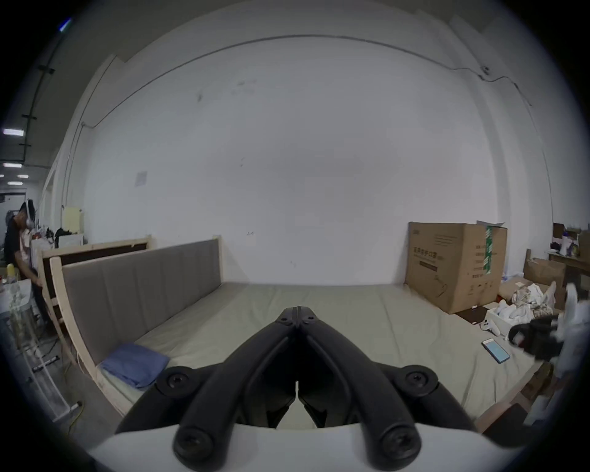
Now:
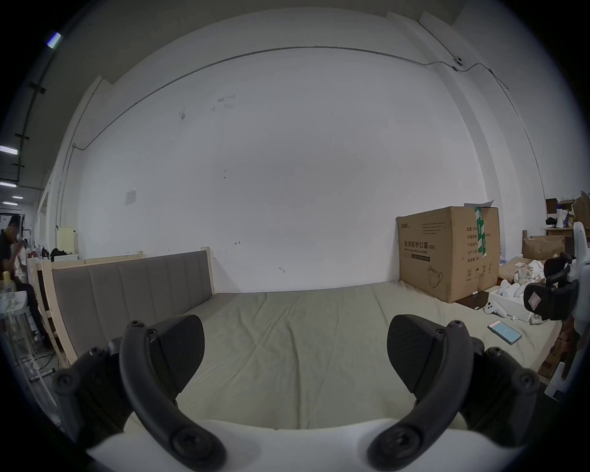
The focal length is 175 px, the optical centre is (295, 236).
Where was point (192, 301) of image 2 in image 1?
[202, 291]
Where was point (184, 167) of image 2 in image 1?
[198, 152]
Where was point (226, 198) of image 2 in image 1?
[240, 187]
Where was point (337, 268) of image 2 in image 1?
[347, 267]
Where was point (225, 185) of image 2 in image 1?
[240, 174]
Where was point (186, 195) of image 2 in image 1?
[200, 182]
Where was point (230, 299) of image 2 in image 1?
[240, 290]
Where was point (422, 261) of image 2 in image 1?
[429, 269]
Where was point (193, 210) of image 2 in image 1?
[205, 197]
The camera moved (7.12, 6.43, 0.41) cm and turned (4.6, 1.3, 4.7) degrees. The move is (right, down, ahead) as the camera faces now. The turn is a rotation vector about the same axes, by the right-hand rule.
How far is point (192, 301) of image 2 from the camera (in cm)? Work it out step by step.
In image 1: (202, 291)
Lens distortion: too large to triangulate
Depth by eye: about 96.3 cm
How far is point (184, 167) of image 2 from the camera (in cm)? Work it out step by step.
In image 1: (198, 152)
Lens distortion: too large to triangulate
Depth by eye: about 131.7 cm
